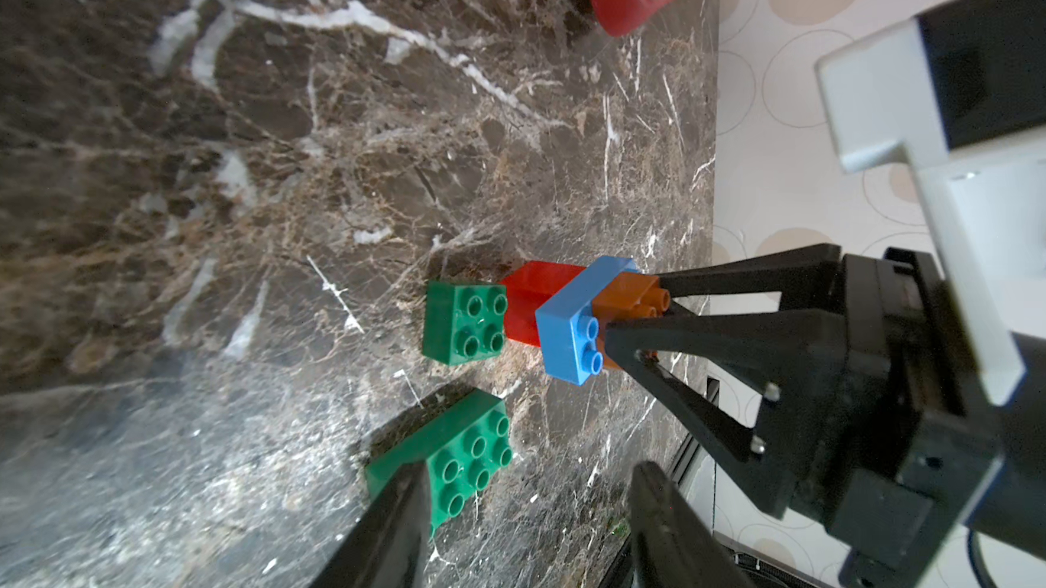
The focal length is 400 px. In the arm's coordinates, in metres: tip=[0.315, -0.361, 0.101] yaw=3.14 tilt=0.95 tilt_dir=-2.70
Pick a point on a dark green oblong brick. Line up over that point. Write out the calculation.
Dark green oblong brick: at (454, 460)
Where the gripper would land: (341, 385)
Error right in the image ≈ 0.034 m
Error up in the image ≈ -0.036 m
Image right, in the arm's axes = (cos(yaw), sin(yaw)) = (cos(3.14), sin(3.14)) = (-1.000, 0.002)
Image up, in the arm's axes = (-sin(yaw), cos(yaw)) = (-0.002, -1.000)
Move = error right × image right + error up × image up = 0.034 × (-1.000, 0.002) + (-0.036) × (-0.002, -1.000) = (-0.034, 0.036) m
Goal = tip + move = (0.315, -0.361) + (-0.034, 0.036) = (0.281, -0.325) m
Length of the move = √((-0.034)² + 0.036²) = 0.050 m
Lined up before the move (within 0.02 m)? 0.050 ≥ 0.02, so no
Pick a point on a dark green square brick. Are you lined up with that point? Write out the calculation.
Dark green square brick: at (463, 322)
Where the gripper would land: (341, 385)
Error right in the image ≈ 0.044 m
Error up in the image ≈ 0.016 m
Image right, in the arm's axes = (cos(yaw), sin(yaw)) = (cos(3.14), sin(3.14)) = (-1.000, 0.002)
Image up, in the arm's axes = (-sin(yaw), cos(yaw)) = (-0.002, -1.000)
Move = error right × image right + error up × image up = 0.044 × (-1.000, 0.002) + 0.016 × (-0.002, -1.000) = (-0.044, -0.016) m
Goal = tip + move = (0.315, -0.361) + (-0.044, -0.016) = (0.271, -0.377) m
Length of the move = √((-0.044)² + (-0.016)²) = 0.047 m
Lined up (within 0.02 m)? 0.047 ≥ 0.02, so no
